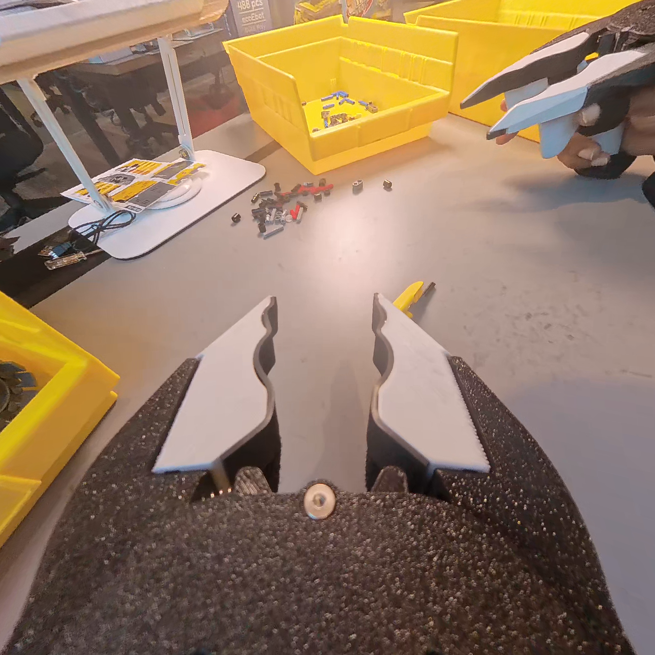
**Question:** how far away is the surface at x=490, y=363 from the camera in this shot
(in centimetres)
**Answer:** 18.9

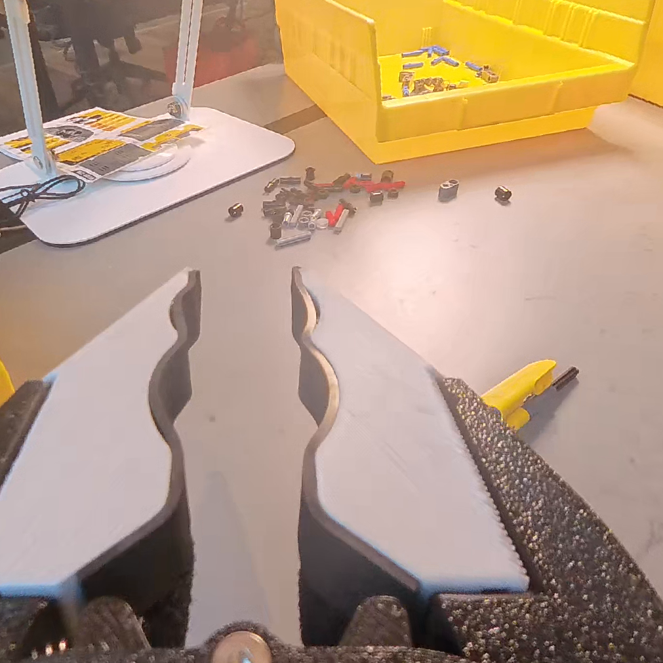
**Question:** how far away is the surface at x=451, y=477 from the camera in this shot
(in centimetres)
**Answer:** 8.1

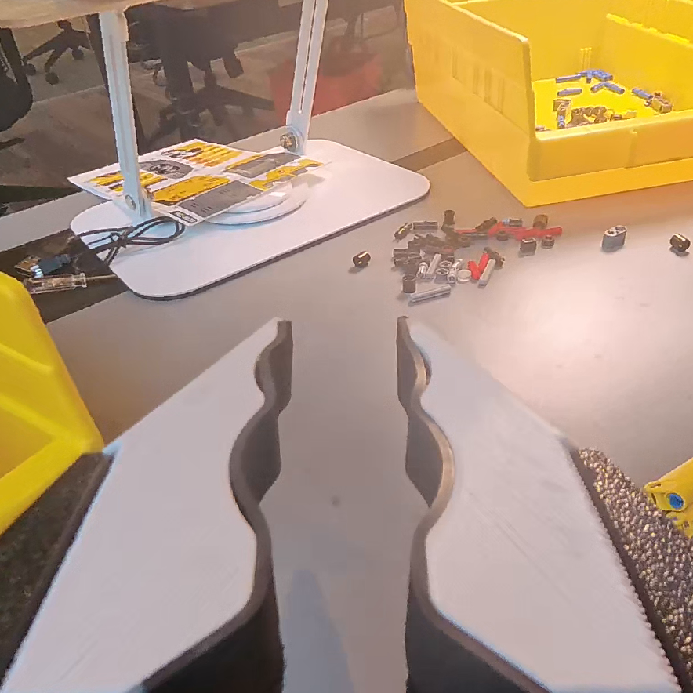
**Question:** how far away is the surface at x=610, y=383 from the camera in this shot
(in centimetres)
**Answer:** 27.9

